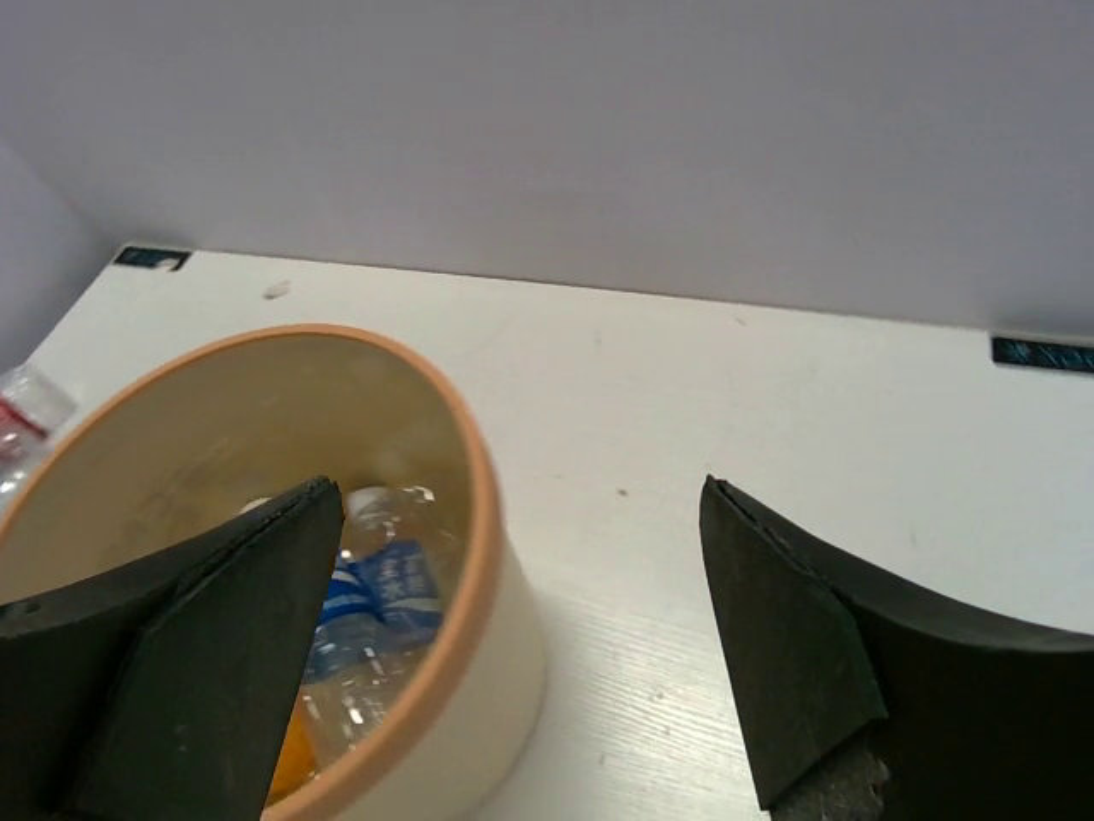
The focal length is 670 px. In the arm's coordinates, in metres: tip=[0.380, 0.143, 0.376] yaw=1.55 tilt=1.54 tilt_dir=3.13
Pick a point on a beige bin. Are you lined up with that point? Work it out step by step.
Beige bin: at (260, 411)
Going straight down, the gripper lands at: (630, 775)
Offset right in the image ≈ -0.190 m
Offset up in the image ≈ 0.160 m
Image right, in the arm's axes = (cos(yaw), sin(yaw)) = (cos(1.55), sin(1.55)) = (0.021, 1.000)
Image up, in the arm's axes = (-sin(yaw), cos(yaw)) = (-1.000, 0.021)
Move = offset right × image right + offset up × image up = -0.190 × (0.021, 1.000) + 0.160 × (-1.000, 0.021) = (-0.164, -0.187) m
Goal = tip + move = (0.380, 0.143) + (-0.164, -0.187) = (0.216, -0.044) m
Length of the move = √((-0.164)² + (-0.187)²) = 0.249 m
Lined up (within 0.02 m)? 0.249 ≥ 0.02, so no
